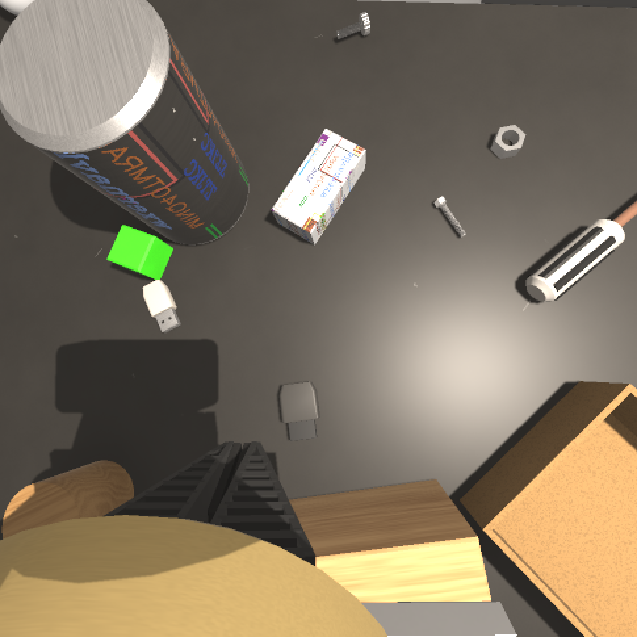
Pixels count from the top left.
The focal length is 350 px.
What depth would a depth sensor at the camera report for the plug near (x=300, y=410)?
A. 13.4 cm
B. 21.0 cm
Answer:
B. 21.0 cm
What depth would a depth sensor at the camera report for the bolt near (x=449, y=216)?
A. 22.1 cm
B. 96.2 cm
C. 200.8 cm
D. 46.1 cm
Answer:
A. 22.1 cm
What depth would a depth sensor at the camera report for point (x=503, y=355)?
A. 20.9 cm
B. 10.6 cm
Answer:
A. 20.9 cm
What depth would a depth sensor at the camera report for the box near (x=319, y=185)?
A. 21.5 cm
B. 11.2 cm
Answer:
A. 21.5 cm
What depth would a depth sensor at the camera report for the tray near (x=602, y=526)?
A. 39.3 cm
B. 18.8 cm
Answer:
B. 18.8 cm
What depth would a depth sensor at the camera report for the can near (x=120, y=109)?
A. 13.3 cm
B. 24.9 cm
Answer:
A. 13.3 cm
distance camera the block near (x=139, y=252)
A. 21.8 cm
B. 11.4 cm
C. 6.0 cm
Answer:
A. 21.8 cm
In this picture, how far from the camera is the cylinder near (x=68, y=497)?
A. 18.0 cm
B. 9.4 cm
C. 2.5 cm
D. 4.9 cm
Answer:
A. 18.0 cm
